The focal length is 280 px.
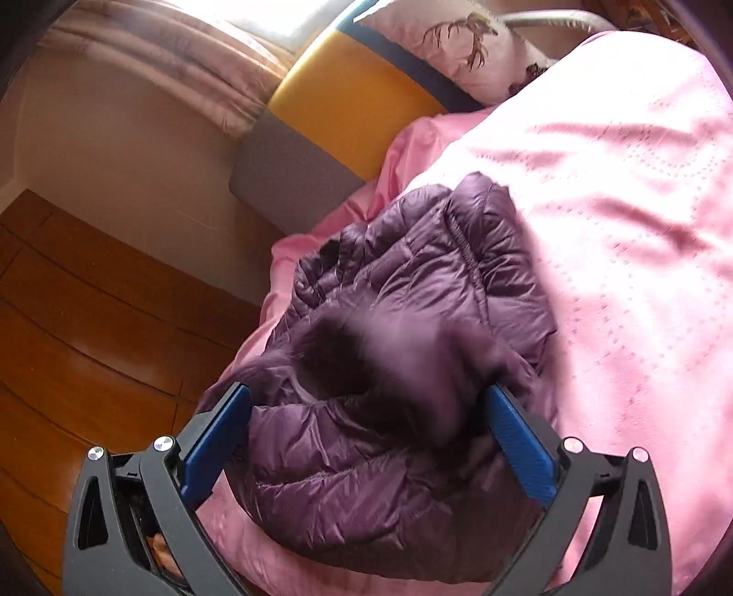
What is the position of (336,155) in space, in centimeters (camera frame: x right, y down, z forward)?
(-10.3, -51.4, 86.0)

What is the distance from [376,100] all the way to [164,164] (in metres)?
1.086

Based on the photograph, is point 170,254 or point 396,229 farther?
point 170,254

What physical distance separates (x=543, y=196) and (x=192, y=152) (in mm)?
1432

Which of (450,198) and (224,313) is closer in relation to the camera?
(450,198)

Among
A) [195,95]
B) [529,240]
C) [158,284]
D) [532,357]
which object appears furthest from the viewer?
[158,284]

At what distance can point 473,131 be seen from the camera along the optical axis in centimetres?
30.8

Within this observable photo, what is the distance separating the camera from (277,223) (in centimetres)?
105.5

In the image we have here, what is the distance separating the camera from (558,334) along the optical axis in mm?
157

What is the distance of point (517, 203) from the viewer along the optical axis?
0.223 meters

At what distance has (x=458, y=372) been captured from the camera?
0.120m

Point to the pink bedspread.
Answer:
(618, 206)

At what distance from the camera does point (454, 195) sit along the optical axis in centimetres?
22.3

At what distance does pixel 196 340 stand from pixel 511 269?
1.636m

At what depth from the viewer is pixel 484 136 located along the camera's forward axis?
0.285 m

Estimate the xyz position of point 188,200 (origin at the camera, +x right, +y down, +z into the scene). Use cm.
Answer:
(-94.9, -56.5, 120.0)

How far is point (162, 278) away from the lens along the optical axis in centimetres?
139.5

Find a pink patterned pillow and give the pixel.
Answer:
(458, 41)

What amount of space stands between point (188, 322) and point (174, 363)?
281 mm
